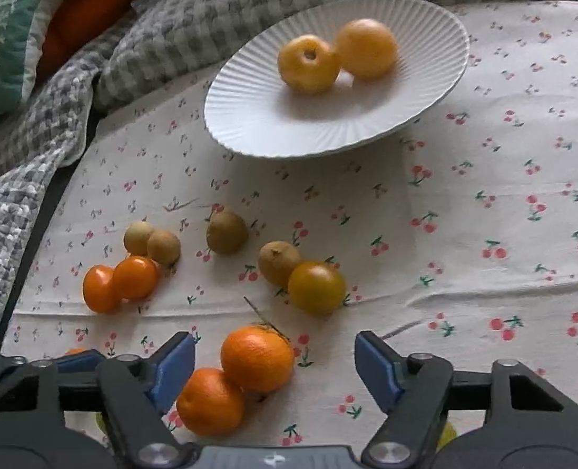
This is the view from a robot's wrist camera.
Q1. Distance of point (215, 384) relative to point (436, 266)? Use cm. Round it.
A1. ~13 centimetres

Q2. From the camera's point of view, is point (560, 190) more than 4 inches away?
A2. Yep

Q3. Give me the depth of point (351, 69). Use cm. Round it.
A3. ~29 centimetres

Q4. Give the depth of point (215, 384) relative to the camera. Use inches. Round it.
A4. ~7 inches

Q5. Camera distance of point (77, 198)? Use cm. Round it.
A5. ~40 centimetres

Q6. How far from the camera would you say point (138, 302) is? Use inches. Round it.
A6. ~11 inches

